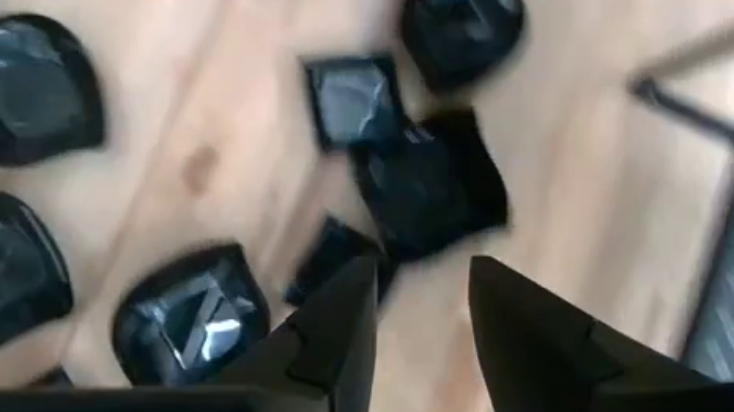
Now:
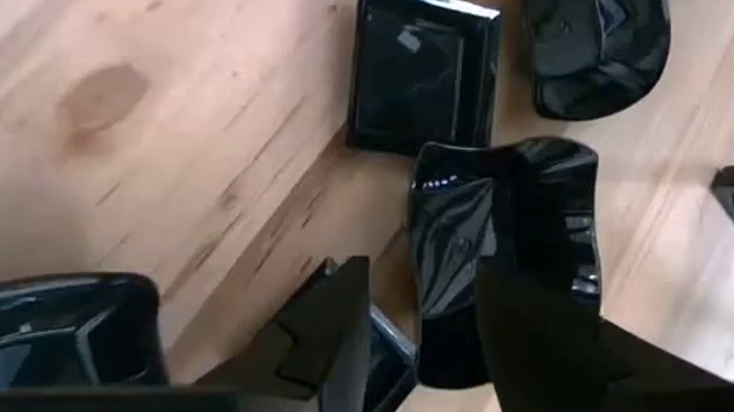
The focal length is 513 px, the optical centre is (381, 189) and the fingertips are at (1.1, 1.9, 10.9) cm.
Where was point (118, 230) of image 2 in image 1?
[224, 224]
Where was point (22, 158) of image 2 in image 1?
[174, 204]
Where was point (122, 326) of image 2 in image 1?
[230, 270]
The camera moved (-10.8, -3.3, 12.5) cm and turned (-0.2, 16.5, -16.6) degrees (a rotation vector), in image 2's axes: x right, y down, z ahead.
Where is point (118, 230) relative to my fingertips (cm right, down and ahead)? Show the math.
Match in image 1: (224, 224)
Lens distortion: small
Corrected for the turn = (224, 224) rotated by (0.2, -16.5, 16.6) degrees = (39, 151)
Disparity in x = 39 - 118 = -79 px
Pixels from centre = 39 - 381 = -342 px
Depth = (focal length * move right - pixels from centre * move ahead) / disparity = (513 * (-10.8) - (-342) * 12.5) / (-79) = (-5540.4 - (-4275)) / (-79) = -1265.4 / (-79) = 16.0 cm
Right of the camera = (x - centre x) * depth / focal length = (118 - 381) * 16.0 / 513 = -8.2 cm
Down from the camera = (y - centre y) * depth / focal length = (230 - 189) * 16.0 / 513 = 1.3 cm
From the fingertips = (right, down, depth) - fingertips = (-8.2, 1.3, 16.0) - (1.1, 1.9, 10.9) = (-9.3, -0.6, 5.1) cm
Between the fingers? no
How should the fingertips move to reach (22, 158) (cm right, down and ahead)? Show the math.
Match in image 1: (174, 204)
Lens distortion: small
Corrected for the turn = (174, 204) rotated by (0.2, -16.5, 16.6) degrees = (-19, 110)
Disparity in y = 110 - 158 = -48 px
Pixels from centre = 110 - 189 = -79 px
Depth = (focal length * move down - pixels from centre * move ahead) / disparity = (513 * (-3.3) - (-79) * 12.5) / (-48) = (-1692.9 - (-987.5)) / (-48) = -705.4 / (-48) = 14.7 cm
Right of the camera = (x - centre x) * depth / focal length = (22 - 381) * 14.7 / 513 = -10.3 cm
Down from the camera = (y - centre y) * depth / focal length = (158 - 189) * 14.7 / 513 = -0.9 cm
From the fingertips = (right, down, depth) - fingertips = (-10.3, -0.9, 14.7) - (1.1, 1.9, 10.9) = (-11.4, -2.8, 3.8) cm
Between the fingers? no
